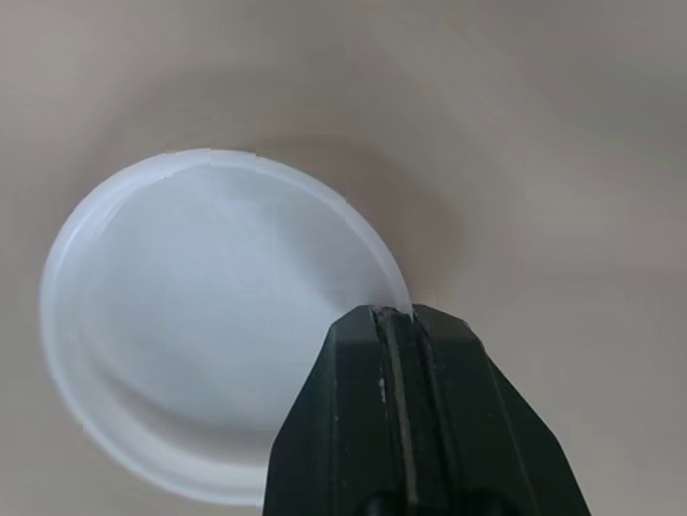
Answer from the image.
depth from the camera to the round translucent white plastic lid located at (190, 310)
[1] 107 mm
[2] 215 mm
1
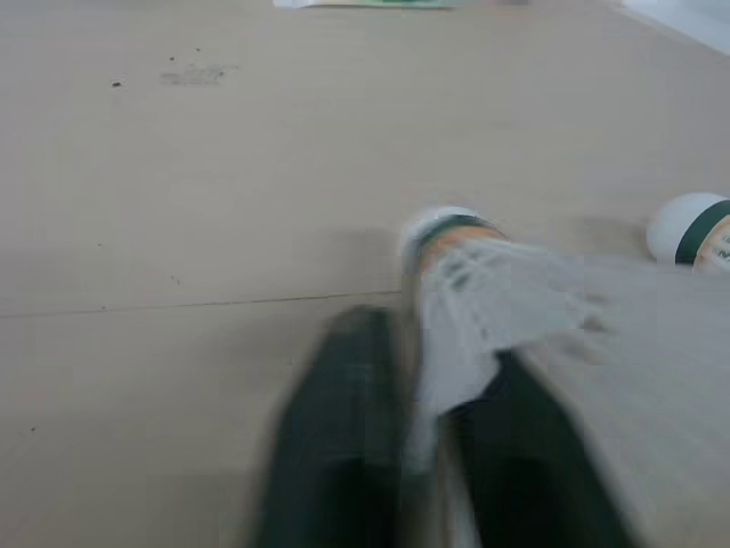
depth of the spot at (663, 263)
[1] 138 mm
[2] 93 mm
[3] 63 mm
1
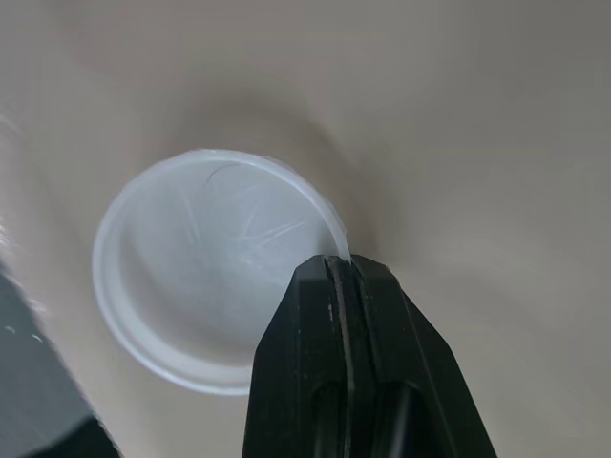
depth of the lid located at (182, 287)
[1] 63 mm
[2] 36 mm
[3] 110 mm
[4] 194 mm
3
